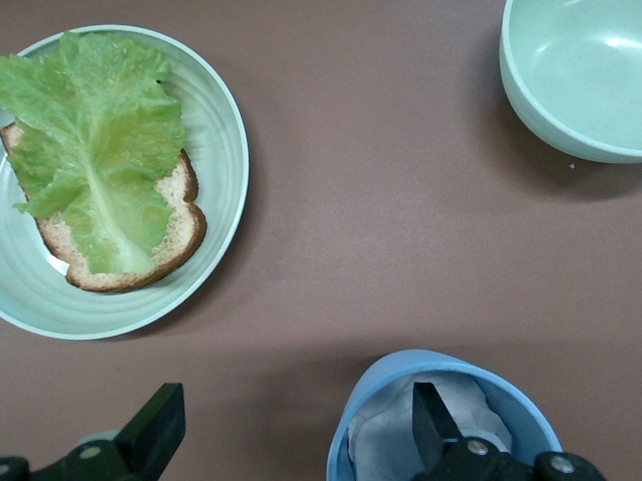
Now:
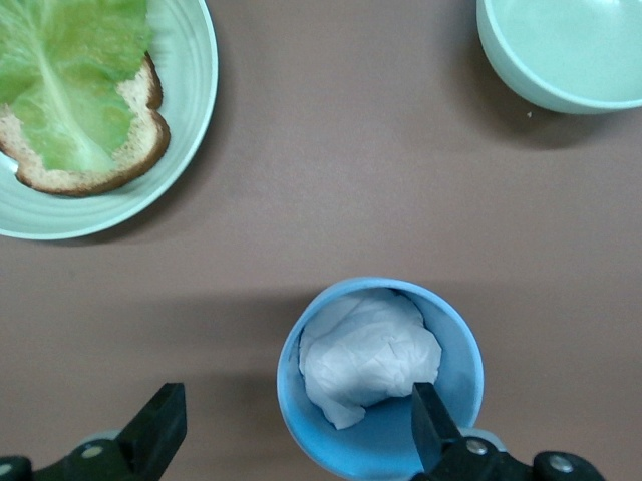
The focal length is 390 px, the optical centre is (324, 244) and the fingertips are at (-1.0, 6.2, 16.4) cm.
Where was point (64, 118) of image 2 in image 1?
[107, 223]
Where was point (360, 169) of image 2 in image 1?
[398, 240]
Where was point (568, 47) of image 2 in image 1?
[602, 95]
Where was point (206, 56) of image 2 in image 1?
[236, 146]
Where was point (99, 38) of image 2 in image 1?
[139, 143]
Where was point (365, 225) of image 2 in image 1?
[409, 298]
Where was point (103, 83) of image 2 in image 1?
[143, 183]
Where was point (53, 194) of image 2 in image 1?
[99, 292]
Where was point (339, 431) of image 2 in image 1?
out of view
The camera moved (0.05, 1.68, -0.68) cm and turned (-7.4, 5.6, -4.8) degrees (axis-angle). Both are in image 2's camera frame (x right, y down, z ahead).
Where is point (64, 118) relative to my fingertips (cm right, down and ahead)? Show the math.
In image 1: (107, 223)
Lens distortion: small
With the camera's turn undone = (107, 223) rotated by (7.4, -5.6, 4.8) degrees = (54, 147)
Disparity in y = 147 - 118 = 29 px
Pixels from centre = 147 - 244 = -97 px
Depth = (focal length × move down - pixels from centre × move ahead) / disparity = (390 × 1.68 - (-97) × (-0.68)) / 29 = (655.2 - 65.96) / 29 = 589.24 / 29 = 20.3 cm
Right of the camera ≈ -13.7 cm
Down from the camera ≈ -6.7 cm
From the fingertips = (right, down, depth) - fingertips = (-13.7, -6.7, 20.3) - (-1.0, 6.2, 16.4) = (-12.7, -12.9, 3.9) cm
Would the fingertips close on that exact spot? no
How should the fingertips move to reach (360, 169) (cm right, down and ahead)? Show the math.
In image 1: (398, 240)
Lens distortion: small
With the camera's turn undone = (398, 240) rotated by (7.4, -5.6, 4.8) degrees = (362, 194)
Disparity in y = 194 - 169 = 25 px
Pixels from centre = 194 - 244 = -50 px
Depth = (focal length × move down - pixels from centre × move ahead) / disparity = (390 × 1.68 - (-50) × (-0.68)) / 25 = (655.2 - 34) / 25 = 621.2 / 25 = 24.8 cm
Right of the camera = (x - centre x) × depth / focal length = (360 - 324) × 24.8 / 390 = 2.3 cm
Down from the camera = (y - centre y) × depth / focal length = (169 - 244) × 24.8 / 390 = -4.8 cm
From the fingertips = (right, down, depth) - fingertips = (2.3, -4.8, 24.8) - (-1.0, 6.2, 16.4) = (3.3, -11.0, 8.4) cm
Would the fingertips close on that exact spot? no
